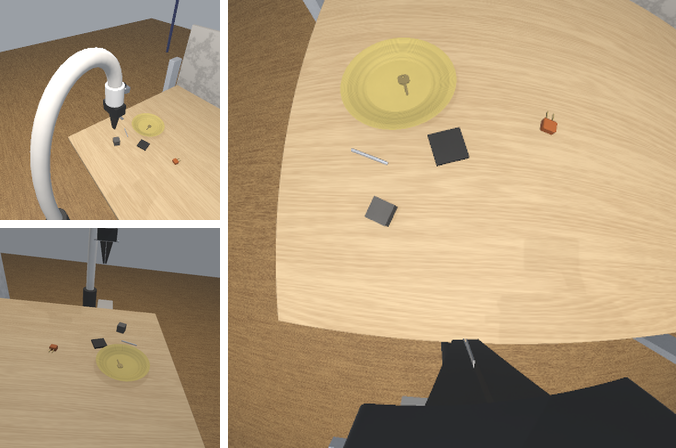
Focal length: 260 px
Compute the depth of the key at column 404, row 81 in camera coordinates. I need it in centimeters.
42.5 cm.
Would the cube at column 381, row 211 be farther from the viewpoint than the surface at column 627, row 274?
No.
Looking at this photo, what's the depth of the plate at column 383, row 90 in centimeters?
42.5 cm.
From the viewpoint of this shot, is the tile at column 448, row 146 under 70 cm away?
Yes.
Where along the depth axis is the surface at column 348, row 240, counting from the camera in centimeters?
41.9 cm.
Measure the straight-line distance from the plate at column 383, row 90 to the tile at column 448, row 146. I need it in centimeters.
16.3 cm.
